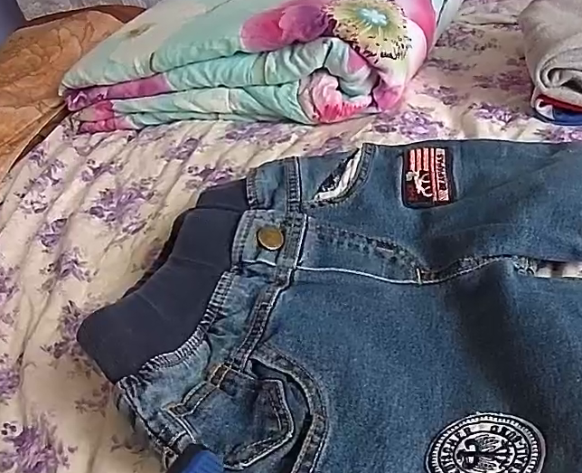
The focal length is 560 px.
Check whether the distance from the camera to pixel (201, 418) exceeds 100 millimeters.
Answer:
Yes.
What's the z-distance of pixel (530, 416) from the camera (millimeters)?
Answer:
Around 227 millimeters.
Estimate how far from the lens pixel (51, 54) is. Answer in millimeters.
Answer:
Around 780 millimeters.
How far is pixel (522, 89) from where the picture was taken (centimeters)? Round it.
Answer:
Around 55 centimeters.
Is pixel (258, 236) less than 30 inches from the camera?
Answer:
Yes.
